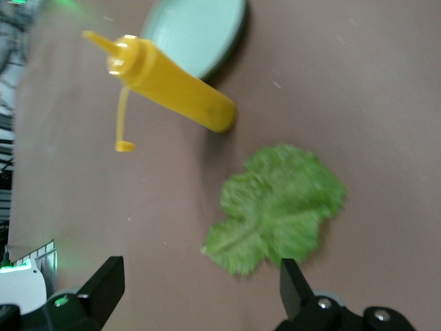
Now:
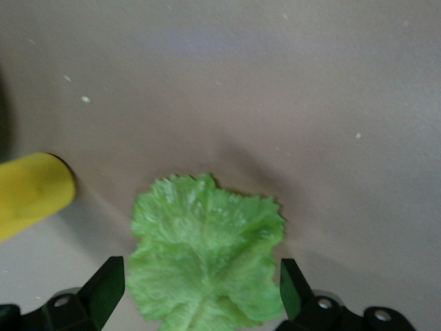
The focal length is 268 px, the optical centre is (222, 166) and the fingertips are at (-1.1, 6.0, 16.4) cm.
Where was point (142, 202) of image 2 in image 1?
[264, 150]
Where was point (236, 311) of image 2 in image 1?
[269, 249]
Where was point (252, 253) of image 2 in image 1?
[307, 213]
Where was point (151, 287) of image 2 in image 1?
[236, 194]
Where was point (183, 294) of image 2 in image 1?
[250, 210]
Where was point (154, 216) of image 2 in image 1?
[267, 159]
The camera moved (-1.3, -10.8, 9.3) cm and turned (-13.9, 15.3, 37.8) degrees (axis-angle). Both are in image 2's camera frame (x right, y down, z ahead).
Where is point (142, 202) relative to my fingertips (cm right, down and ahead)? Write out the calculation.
In image 1: (264, 150)
Lens distortion: small
Without the rotation = (264, 150) rotated by (13.9, -15.3, -37.8) degrees = (156, 86)
Shift in y = 86 - 202 = -116 px
Pixels from centre = 86 - 166 = -80 px
Depth = (focal length × move down - pixels from centre × move ahead) / shift = (268 × (-10.8) - (-80) × 9.3) / (-116) = (-2894.4 - (-744)) / (-116) = -2150.4 / (-116) = 18.5 cm
Right of the camera = (x - centre x) × depth / focal length = (142 - 222) × 18.5 / 268 = -5.5 cm
Down from the camera = (y - centre y) × depth / focal length = (202 - 166) × 18.5 / 268 = 2.5 cm
Offset = (right, down, depth) - fingertips = (-5.5, 2.5, 18.5) - (-1.1, 6.0, 16.4) = (-4.4, -3.5, 2.1) cm
Between the fingers? no
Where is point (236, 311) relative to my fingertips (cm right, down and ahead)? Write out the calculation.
In image 1: (269, 249)
Lens distortion: small
Without the rotation = (269, 249) rotated by (13.9, -15.3, -37.8) degrees = (220, 163)
Shift in y = 163 - 311 = -148 px
Pixels from centre = 163 - 166 = -3 px
Depth = (focal length × move down - pixels from centre × move ahead) / shift = (268 × (-10.8) - (-3) × 9.3) / (-148) = (-2894.4 - (-27.9)) / (-148) = -2866.5 / (-148) = 19.4 cm
Right of the camera = (x - centre x) × depth / focal length = (236 - 222) × 19.4 / 268 = 1.0 cm
Down from the camera = (y - centre y) × depth / focal length = (311 - 166) × 19.4 / 268 = 10.5 cm
Offset = (right, down, depth) - fingertips = (1.0, 10.5, 19.4) - (-1.1, 6.0, 16.4) = (2.1, 4.5, 3.0) cm
Between the fingers? no
